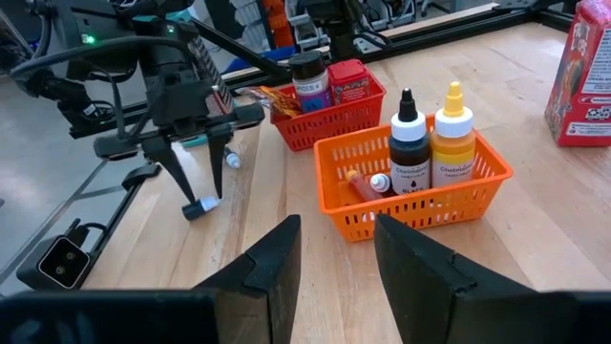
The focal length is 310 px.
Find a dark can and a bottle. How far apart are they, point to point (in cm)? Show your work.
Dark can: at (307, 80), depth ≈ 39.4 cm
Bottle: at (198, 204), depth ≈ 36.6 cm
Offset in the image plane ≈ 20.3 cm
Depth offset = 39.4 - 36.6 = 2.8 cm
Straight-line distance = sqrt(offset in the image plane^2 + depth offset^2) = sqrt(20.3^2 + 2.8^2) = 20.5 cm
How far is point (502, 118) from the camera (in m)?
0.385
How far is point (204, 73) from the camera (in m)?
0.489
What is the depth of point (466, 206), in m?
0.260
